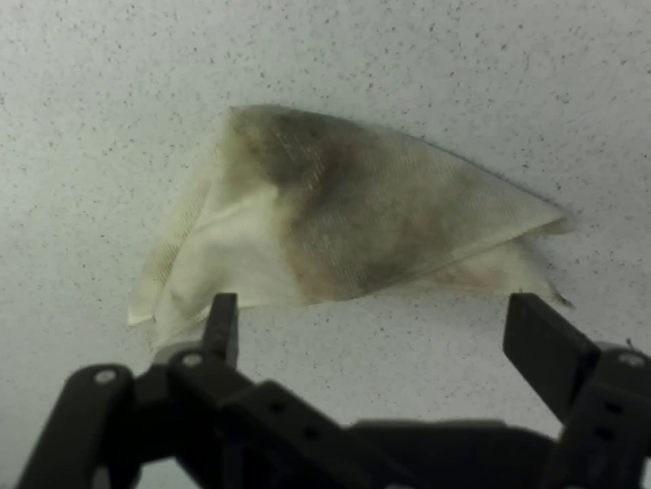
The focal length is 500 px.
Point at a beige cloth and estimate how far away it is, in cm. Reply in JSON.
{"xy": [333, 212], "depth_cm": 25.2}
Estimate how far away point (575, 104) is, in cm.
24.1
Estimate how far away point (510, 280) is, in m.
0.275
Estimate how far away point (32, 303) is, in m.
0.358
